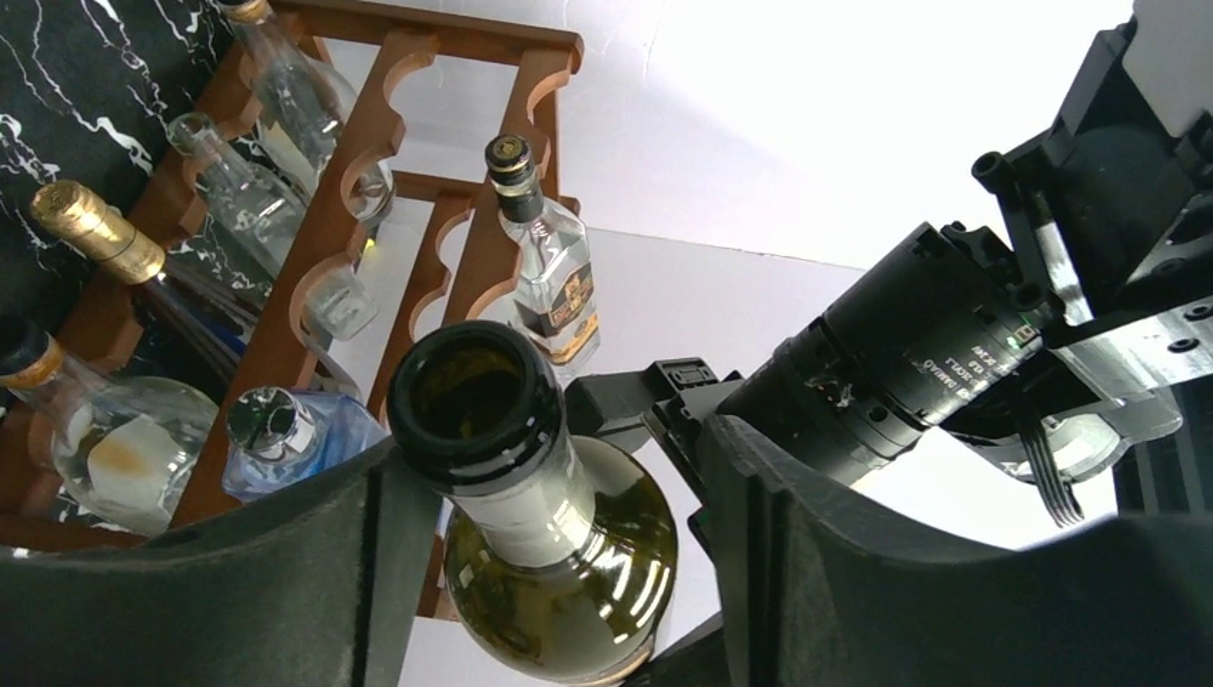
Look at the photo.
Input: Camera-to-wine bottle at x=479, y=408 range?
Output: The wine bottle at x=479, y=408 appears at a camera distance of 12.1 centimeters.
Input: How far should the jaws open to grab the gold-foil-topped bottle at x=93, y=229?
Output: The real-world width of the gold-foil-topped bottle at x=93, y=229 is close to 3.1 centimeters.
Input: What's the distance from my viewpoint to the bluish bottle at x=293, y=437?
Output: The depth of the bluish bottle at x=293, y=437 is 30.6 centimeters.
Input: How far is the gold-foil-topped bottle at x=93, y=229 from where the picture was taken?
Output: In camera coordinates, the gold-foil-topped bottle at x=93, y=229 has a depth of 33.5 centimeters.
